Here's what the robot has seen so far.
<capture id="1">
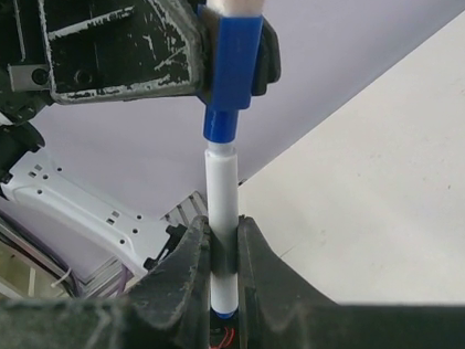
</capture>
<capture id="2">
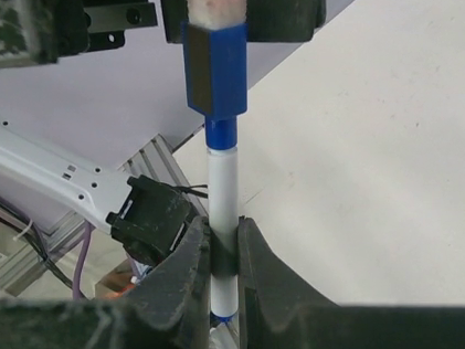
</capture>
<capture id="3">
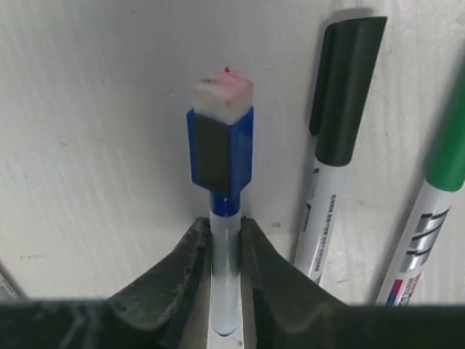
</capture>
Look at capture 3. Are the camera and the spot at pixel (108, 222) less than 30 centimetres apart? Yep
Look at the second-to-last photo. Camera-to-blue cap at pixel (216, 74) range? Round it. It's about 10 centimetres away.
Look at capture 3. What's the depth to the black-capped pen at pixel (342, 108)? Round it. Approximately 12 centimetres.
